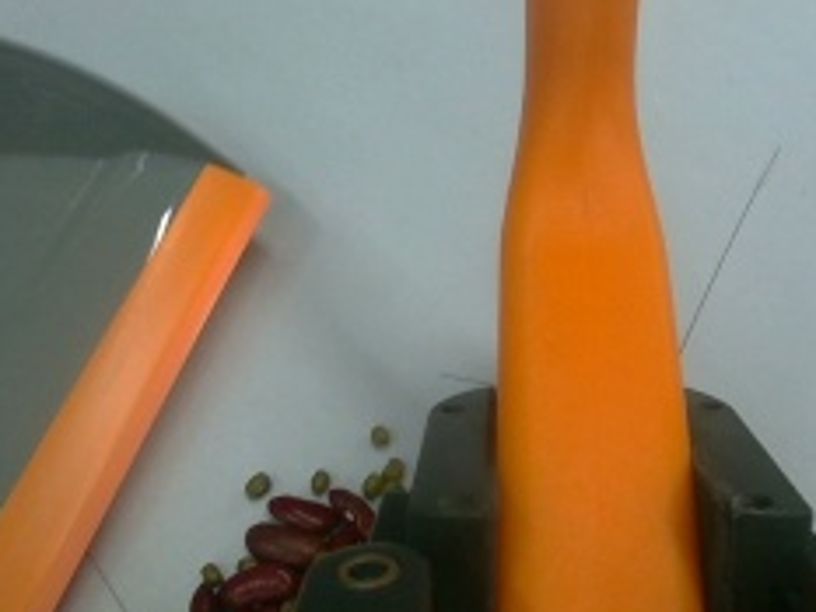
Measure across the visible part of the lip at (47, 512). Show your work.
Real size: about 1.9 cm
Endpoints: (12, 492), (94, 539)
Size in the image = sqrt((94 - 12)^2 + (539 - 492)^2) = 95 px
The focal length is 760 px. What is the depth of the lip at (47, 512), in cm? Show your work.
Depth = focal length * real size / size in the image = 760 * 1.9 / 95 = 15.2 cm
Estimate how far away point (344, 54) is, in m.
0.243
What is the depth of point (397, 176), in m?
0.219
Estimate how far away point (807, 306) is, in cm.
20.4
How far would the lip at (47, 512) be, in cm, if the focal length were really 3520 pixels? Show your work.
Depth = focal length * real size / size in the image = 3520 * 1.9 / 95 = 70.4 cm
